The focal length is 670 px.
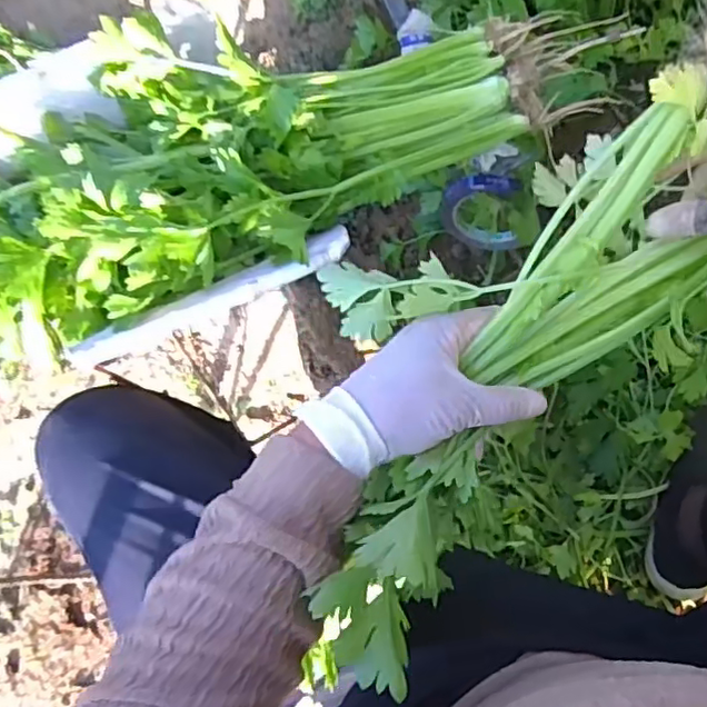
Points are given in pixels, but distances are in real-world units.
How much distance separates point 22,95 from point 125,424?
0.263 meters

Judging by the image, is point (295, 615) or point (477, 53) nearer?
point (295, 615)

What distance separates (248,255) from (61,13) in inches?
40.87

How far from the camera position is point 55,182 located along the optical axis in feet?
1.731

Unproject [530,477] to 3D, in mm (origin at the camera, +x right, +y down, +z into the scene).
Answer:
(200, 140, 706)

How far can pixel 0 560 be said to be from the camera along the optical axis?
117.3cm

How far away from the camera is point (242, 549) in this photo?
1.086 feet

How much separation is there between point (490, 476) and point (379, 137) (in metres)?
0.365

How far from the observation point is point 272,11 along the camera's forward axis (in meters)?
1.156

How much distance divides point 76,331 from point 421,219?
1.235 feet

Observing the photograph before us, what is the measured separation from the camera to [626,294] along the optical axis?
383 mm

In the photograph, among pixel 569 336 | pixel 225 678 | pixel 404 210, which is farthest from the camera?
pixel 404 210

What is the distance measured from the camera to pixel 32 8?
139.8 cm

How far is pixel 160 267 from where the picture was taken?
0.513 m

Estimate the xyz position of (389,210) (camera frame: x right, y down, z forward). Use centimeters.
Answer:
(5.4, -16.4, 83.5)

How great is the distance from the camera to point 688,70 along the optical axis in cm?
36.5

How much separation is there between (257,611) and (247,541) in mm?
35

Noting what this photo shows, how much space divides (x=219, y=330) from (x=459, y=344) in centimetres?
73.0

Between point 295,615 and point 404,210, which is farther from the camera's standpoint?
point 404,210

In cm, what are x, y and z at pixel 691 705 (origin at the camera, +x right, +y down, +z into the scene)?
(13.3, 13.9, 22.7)

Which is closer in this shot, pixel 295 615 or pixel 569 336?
pixel 295 615

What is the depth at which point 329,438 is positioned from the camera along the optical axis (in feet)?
1.099

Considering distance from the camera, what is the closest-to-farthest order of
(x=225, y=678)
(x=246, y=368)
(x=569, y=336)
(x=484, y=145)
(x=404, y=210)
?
(x=225, y=678)
(x=569, y=336)
(x=484, y=145)
(x=404, y=210)
(x=246, y=368)
